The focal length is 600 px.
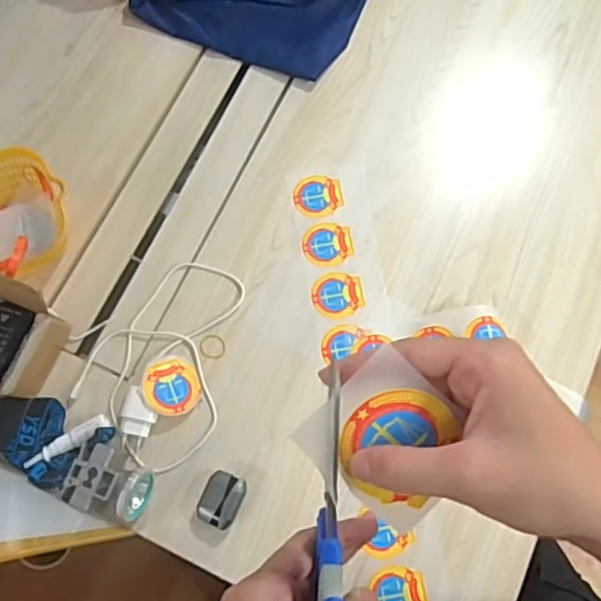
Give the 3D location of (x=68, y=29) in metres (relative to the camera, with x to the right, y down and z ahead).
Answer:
(-0.364, -0.427, 0.943)

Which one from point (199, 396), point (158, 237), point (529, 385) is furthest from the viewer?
point (158, 237)

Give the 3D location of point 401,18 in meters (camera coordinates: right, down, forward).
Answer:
(0.155, -0.435, 0.924)

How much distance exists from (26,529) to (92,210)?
41.4 cm

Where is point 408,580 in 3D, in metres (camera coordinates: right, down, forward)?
(0.123, 0.318, 0.681)

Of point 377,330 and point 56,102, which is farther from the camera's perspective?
point 56,102

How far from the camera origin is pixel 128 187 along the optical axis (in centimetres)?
84.4

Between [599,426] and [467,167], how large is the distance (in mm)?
925

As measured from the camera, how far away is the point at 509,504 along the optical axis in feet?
0.880

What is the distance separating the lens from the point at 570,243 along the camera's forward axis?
0.805m

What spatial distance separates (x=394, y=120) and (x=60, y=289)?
0.522 meters

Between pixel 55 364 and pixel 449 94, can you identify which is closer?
pixel 55 364

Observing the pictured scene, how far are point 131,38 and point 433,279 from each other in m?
0.591

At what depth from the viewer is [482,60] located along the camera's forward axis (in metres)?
0.900

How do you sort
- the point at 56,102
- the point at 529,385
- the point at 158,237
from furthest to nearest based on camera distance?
the point at 56,102, the point at 158,237, the point at 529,385

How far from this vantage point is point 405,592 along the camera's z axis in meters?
0.677

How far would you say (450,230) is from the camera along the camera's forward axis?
81.3 centimetres

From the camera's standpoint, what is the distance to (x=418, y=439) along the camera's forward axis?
31.3 centimetres

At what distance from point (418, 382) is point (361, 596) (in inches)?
4.92

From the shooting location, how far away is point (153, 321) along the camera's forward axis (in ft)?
2.560

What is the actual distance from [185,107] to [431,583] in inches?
28.30

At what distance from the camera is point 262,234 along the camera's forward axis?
32.02 inches
